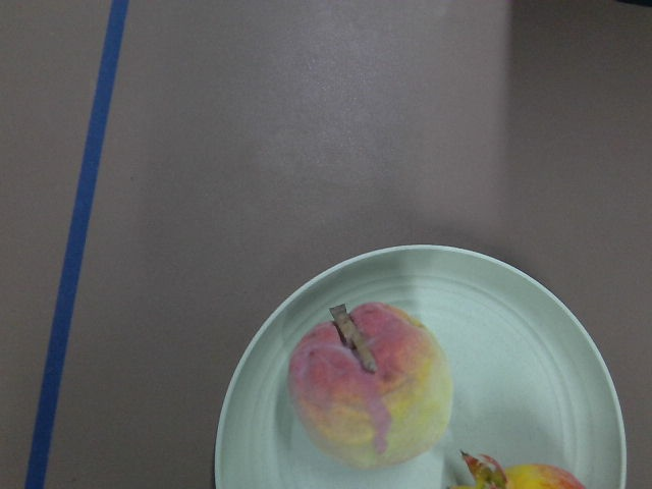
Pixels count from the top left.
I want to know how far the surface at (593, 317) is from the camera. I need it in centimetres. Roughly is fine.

32

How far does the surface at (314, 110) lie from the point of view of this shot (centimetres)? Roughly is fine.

32

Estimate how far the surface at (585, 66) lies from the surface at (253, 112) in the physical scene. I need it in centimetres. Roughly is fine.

24

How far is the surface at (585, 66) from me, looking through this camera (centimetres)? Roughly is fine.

34

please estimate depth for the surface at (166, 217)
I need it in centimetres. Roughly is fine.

30

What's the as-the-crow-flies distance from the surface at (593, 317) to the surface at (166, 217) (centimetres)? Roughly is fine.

29

